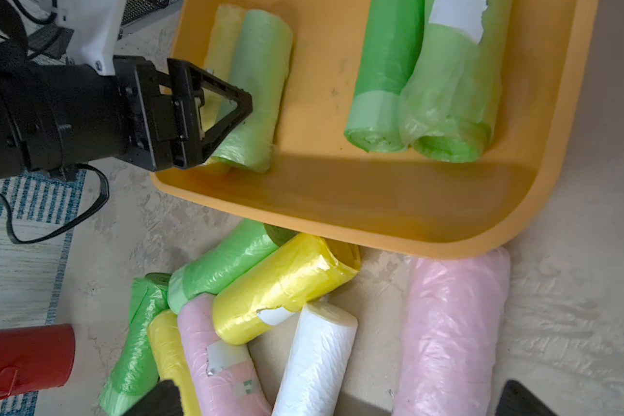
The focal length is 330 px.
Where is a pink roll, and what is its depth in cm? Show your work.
Location: (458, 291)
Opposite edges: (400, 371), (491, 383)
Span in pixels = sqrt((491 - 400)^2 + (383 - 371)^2) = 92 px
Actual span ≈ 5.0 cm
Distance from the camera = focal length * actual span / span in pixels = 330 * 5.0 / 92 = 17.9 cm
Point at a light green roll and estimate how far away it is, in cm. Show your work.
Location: (265, 39)
Opposite edges: (239, 167), (272, 14)
Span in pixels = sqrt((272 - 239)^2 + (167 - 14)^2) = 157 px
Actual span ≈ 13.8 cm
Distance from the camera = focal length * actual span / span in pixels = 330 * 13.8 / 157 = 29.0 cm
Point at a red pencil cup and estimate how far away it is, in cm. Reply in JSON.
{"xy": [17, 360], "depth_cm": 46.1}
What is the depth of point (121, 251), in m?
0.48
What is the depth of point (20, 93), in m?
0.18
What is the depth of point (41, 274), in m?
0.62
